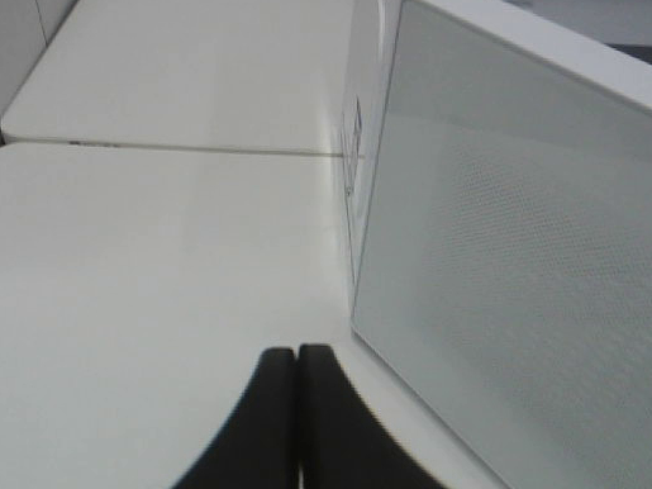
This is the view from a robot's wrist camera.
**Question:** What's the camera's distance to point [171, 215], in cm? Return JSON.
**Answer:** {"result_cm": 55.5}

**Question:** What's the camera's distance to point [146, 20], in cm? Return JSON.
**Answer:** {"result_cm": 85.7}

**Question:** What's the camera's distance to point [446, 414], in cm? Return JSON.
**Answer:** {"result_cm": 40.4}

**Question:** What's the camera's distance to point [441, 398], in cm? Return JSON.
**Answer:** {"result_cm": 39.9}

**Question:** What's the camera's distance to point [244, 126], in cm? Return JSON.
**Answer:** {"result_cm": 67.8}

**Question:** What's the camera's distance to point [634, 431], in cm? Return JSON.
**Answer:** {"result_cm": 28.5}

